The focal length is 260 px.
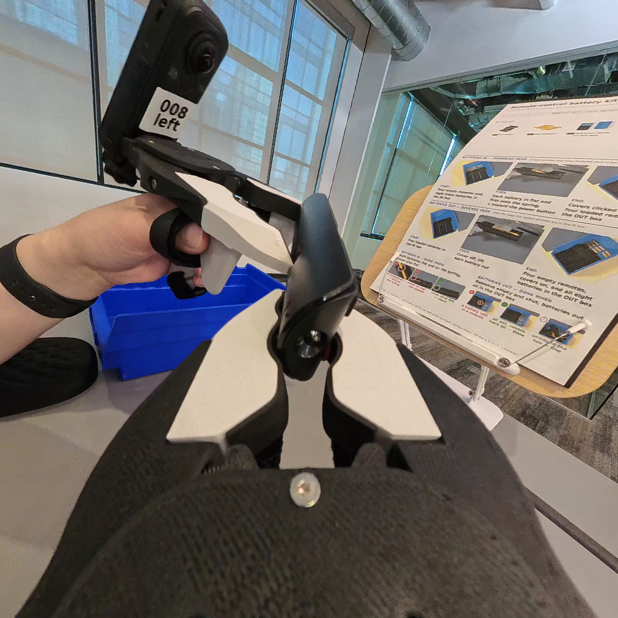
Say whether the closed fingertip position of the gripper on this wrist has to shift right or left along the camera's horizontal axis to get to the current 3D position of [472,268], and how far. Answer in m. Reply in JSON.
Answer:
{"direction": "right", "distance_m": 0.241}

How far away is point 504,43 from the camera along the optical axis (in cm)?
213.4

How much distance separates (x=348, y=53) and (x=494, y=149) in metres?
3.592

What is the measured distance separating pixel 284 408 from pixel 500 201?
1.509 ft

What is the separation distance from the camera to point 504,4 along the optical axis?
211.8 cm

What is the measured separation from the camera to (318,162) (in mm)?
3326

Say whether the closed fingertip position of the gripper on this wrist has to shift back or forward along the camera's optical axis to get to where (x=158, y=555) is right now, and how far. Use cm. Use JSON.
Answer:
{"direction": "back", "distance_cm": 10.3}

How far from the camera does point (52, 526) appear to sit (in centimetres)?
19.3

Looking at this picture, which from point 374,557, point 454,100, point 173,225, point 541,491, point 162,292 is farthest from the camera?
point 454,100

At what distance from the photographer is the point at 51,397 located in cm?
28.1

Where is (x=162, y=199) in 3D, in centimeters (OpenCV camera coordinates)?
(-9.8, -7.3, 17.3)

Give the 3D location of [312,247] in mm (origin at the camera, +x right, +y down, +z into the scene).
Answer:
(1, -26, 109)

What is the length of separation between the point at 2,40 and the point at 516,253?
118.72 inches

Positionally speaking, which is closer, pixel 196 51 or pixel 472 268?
pixel 196 51

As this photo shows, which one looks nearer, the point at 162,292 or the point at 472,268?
the point at 472,268

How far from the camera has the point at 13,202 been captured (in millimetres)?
1886

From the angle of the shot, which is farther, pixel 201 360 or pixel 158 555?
pixel 201 360

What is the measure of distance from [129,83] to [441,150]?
5.855m

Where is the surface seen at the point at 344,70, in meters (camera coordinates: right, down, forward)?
(0.406, -2.721, 2.960)

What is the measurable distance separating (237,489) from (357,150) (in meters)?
3.739

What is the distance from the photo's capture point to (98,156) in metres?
2.095

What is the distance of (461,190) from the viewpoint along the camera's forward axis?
42.4 cm

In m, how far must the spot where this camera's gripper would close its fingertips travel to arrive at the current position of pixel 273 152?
3.324

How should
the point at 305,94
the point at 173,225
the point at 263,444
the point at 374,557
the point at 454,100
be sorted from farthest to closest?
1. the point at 454,100
2. the point at 305,94
3. the point at 173,225
4. the point at 263,444
5. the point at 374,557

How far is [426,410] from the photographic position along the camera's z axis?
70mm

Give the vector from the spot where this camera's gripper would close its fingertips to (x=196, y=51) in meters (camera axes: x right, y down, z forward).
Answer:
(-0.068, -0.152, 0.015)

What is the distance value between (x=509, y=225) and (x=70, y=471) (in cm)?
57.3
